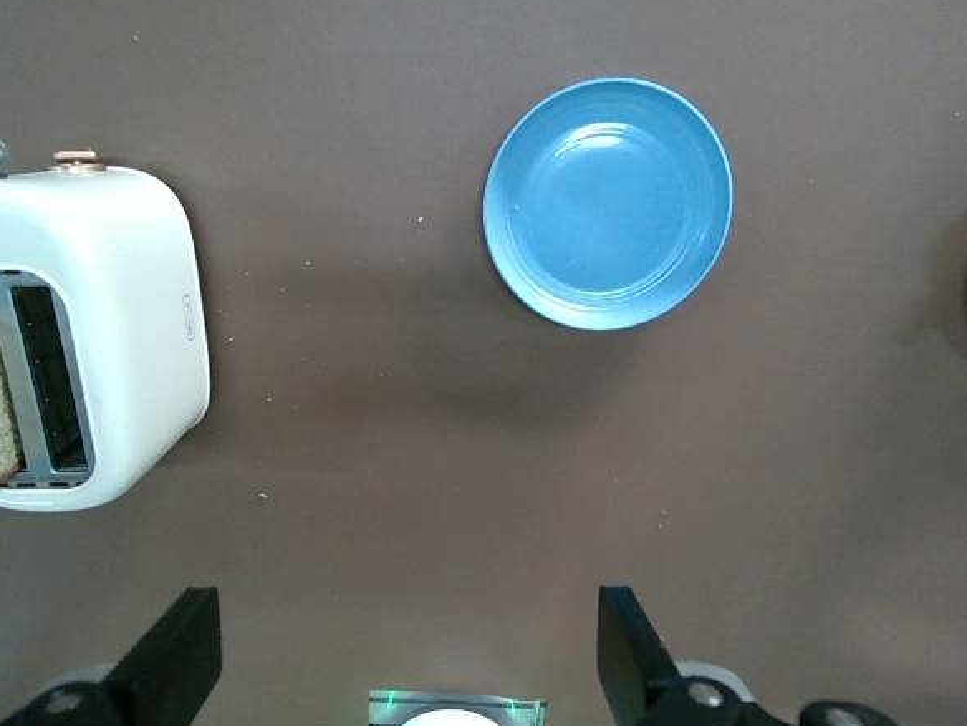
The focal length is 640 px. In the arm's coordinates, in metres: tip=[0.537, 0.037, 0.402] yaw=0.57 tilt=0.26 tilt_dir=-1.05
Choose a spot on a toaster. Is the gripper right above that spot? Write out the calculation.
Toaster: pixel (76, 257)
Spot straight below the gripper: (446, 264)
Gap right in the image ≈ -0.220 m
Gap up in the image ≈ 0.042 m
Image right, in the arm's axes = (cos(yaw), sin(yaw)) = (cos(0.57), sin(0.57)) = (0.842, 0.540)
Image up, in the arm's axes = (-sin(yaw), cos(yaw)) = (-0.540, 0.842)
Move = gap right × image right + gap up × image up = -0.220 × (0.842, 0.540) + 0.042 × (-0.540, 0.842) = (-0.208, -0.083) m
Goal = tip + move = (0.537, 0.037) + (-0.208, -0.083) = (0.329, -0.046) m
Distance to move = √((-0.208)² + (-0.083)²) = 0.224 m
Lined up (within 0.02 m)? 0.224 ≥ 0.02, so no
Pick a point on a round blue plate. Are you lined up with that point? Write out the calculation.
Round blue plate: pixel (610, 193)
Spot straight below the gripper: (446, 264)
Gap right in the image ≈ 0.135 m
Gap up in the image ≈ 0.058 m
Image right, in the arm's axes = (cos(yaw), sin(yaw)) = (cos(0.57), sin(0.57)) = (0.842, 0.540)
Image up, in the arm's axes = (-sin(yaw), cos(yaw)) = (-0.540, 0.842)
Move = gap right × image right + gap up × image up = 0.135 × (0.842, 0.540) + 0.058 × (-0.540, 0.842) = (0.082, 0.122) m
Goal = tip + move = (0.537, 0.037) + (0.082, 0.122) = (0.619, 0.159) m
Distance to move = √(0.082² + 0.122²) = 0.147 m
Lined up (within 0.02 m)? 0.147 ≥ 0.02, so no
